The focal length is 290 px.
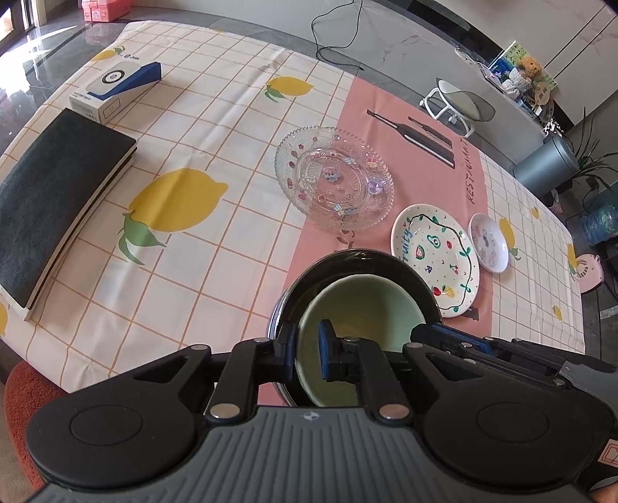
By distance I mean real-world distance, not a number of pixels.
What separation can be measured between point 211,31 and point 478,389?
60.3cm

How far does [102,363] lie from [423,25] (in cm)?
178.4

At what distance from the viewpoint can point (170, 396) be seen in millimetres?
60

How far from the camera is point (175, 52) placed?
1.119 ft

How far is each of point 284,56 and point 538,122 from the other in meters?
1.641

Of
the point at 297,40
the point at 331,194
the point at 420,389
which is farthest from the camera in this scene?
the point at 297,40

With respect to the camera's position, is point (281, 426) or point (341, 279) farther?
point (341, 279)

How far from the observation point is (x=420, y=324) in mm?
183

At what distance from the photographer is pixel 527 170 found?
4.077 feet

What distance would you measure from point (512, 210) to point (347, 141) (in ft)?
1.208

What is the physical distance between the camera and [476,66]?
1.096 m

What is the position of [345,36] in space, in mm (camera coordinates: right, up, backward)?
(170, 1076, -1085)

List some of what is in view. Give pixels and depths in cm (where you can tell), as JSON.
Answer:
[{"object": "pale green bowl", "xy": [367, 306], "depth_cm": 18.4}, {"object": "lemon-print tablecloth", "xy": [185, 283], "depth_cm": 24.1}, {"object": "red cushion", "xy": [23, 406]}, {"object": "dark book", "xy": [58, 194]}, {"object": "black bowl", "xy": [355, 257], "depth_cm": 18.1}, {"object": "white-and-blue box", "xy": [116, 85], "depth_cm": 25.2}]

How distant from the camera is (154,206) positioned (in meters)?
0.254

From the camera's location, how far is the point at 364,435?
52 mm

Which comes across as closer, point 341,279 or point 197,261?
point 341,279

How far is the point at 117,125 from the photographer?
0.880ft

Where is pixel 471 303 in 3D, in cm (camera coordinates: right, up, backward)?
(20.4, -5.6, -32.1)
